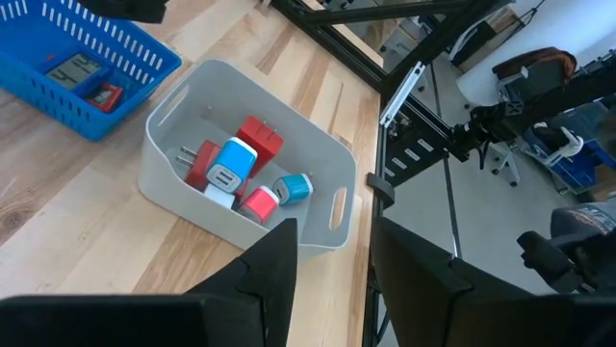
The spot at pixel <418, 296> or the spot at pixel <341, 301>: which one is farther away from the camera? the spot at pixel <341, 301>
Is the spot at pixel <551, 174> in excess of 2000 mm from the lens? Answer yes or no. yes
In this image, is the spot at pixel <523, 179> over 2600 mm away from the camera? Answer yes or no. yes
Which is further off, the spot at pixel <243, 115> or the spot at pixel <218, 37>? the spot at pixel <218, 37>
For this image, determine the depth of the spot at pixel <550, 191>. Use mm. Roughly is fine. 4616 mm
